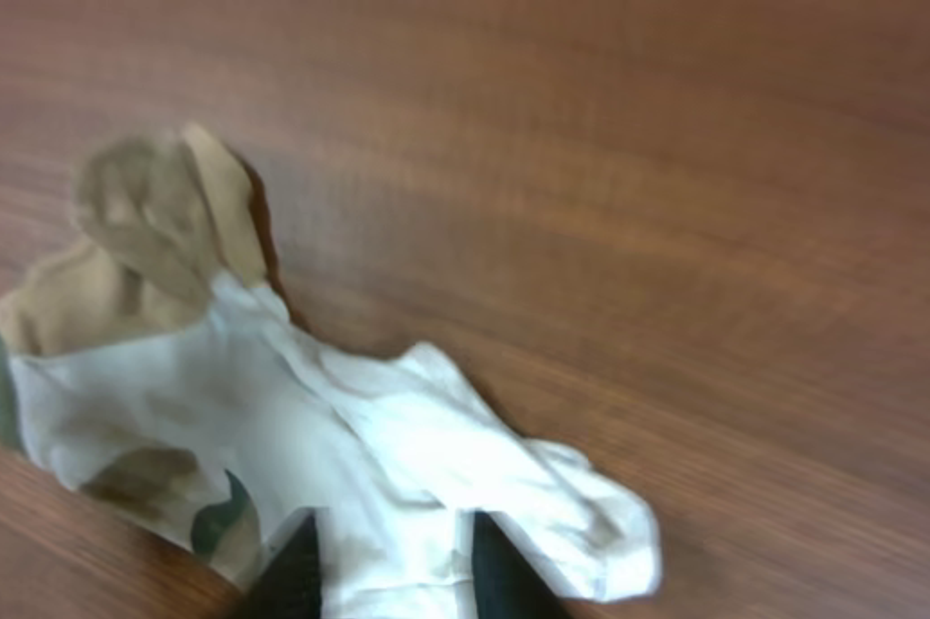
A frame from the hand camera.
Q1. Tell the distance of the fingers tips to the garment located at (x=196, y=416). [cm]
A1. 18.0 cm

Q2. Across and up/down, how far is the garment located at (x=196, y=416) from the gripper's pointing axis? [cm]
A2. left by 9.2 cm and down by 7.0 cm

